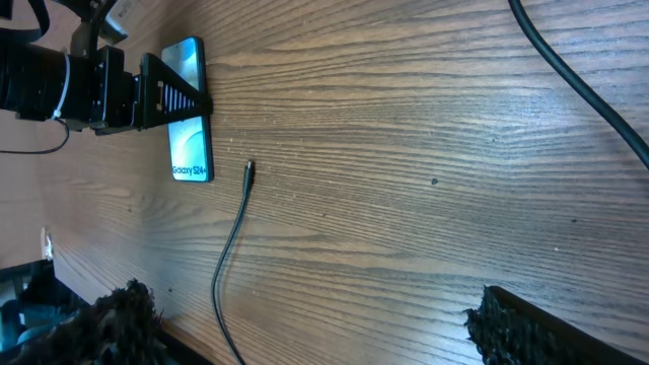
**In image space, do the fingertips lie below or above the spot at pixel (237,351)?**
The fingertips appear above the spot at pixel (237,351) in the photo.

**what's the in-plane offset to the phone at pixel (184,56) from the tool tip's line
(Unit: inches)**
Translate 6.1 in left and 1.8 in up.

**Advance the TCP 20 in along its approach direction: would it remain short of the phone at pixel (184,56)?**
No

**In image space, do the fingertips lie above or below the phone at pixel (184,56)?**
In the camera image, the fingertips are below the phone at pixel (184,56).

